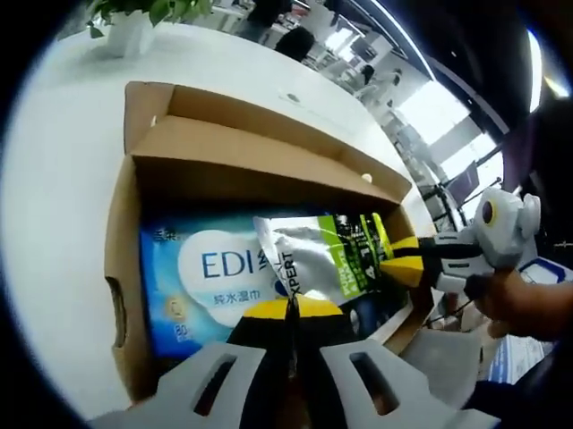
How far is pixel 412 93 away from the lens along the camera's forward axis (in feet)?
11.959

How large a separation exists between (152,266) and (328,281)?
128 mm

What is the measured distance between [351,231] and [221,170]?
0.423 feet

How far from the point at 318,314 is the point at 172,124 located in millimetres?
192

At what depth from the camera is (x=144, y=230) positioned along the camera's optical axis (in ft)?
0.340

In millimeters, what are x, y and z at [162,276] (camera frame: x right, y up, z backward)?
(-88, -42, -99)

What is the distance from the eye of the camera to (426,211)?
2.264 ft

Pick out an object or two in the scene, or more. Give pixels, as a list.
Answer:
- white table (64, 116)
- open cardboard shoe box (260, 147)
- potted plant (135, 21)

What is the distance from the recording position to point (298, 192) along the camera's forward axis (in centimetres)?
14.7

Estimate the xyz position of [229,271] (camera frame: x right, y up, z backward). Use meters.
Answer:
(-0.045, -0.041, -0.123)

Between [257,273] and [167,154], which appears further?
[257,273]

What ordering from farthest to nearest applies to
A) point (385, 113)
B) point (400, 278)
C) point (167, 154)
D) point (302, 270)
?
point (385, 113), point (400, 278), point (302, 270), point (167, 154)

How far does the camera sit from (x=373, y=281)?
16.2 cm

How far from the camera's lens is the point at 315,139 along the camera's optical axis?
11.40 inches

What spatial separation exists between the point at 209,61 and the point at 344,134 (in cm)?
42.3

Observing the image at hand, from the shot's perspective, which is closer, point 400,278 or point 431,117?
point 400,278

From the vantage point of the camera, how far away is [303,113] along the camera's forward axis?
41.1cm

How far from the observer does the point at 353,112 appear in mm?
725
